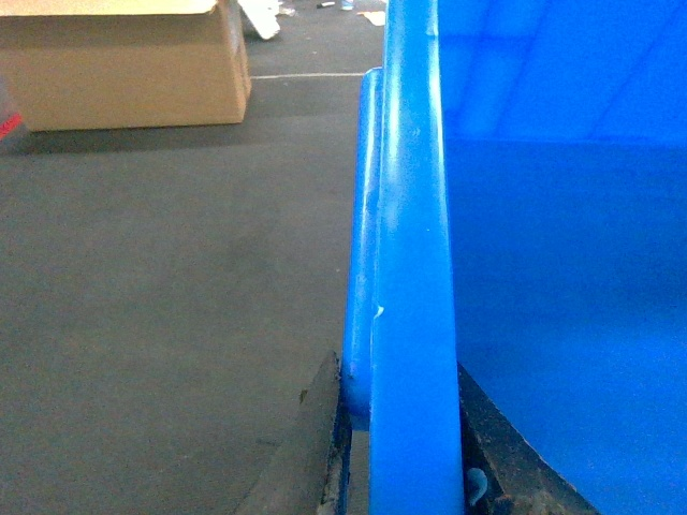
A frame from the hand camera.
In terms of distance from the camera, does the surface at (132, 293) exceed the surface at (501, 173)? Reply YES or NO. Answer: YES.
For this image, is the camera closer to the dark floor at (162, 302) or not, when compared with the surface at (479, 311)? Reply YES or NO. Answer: NO.
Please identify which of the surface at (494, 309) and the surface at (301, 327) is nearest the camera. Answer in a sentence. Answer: The surface at (494, 309) is the nearer one.
